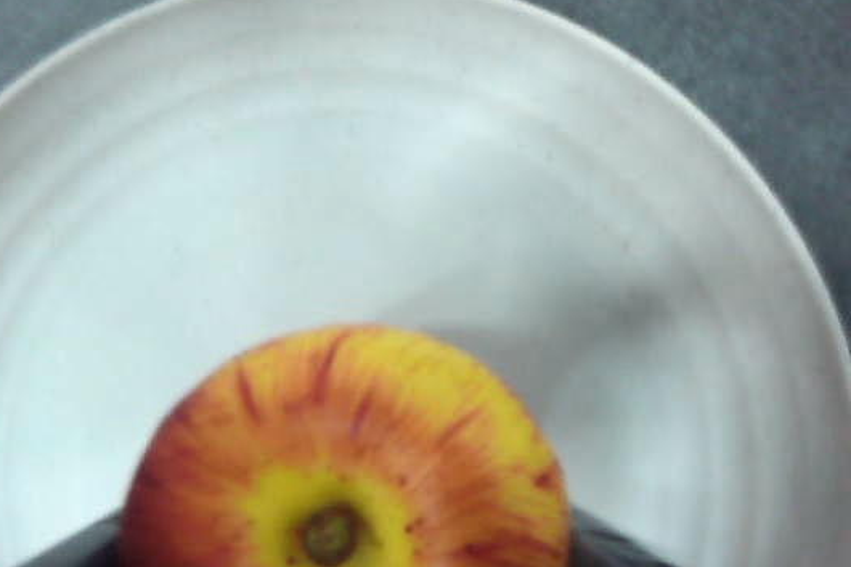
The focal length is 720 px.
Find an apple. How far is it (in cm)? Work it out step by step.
Location: (346, 513)
Opposite edges: (119, 542), (567, 542)
Span in the image = 567 - 119 = 448 px
True span ≈ 6.4 cm
Distance from the camera = focal length × true span / span in the image = 720 × 6.4 / 448 = 10.3 cm
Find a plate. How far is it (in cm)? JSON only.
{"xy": [235, 167], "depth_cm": 17.1}
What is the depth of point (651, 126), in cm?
13.9
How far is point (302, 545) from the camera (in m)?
0.10
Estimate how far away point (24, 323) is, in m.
0.18
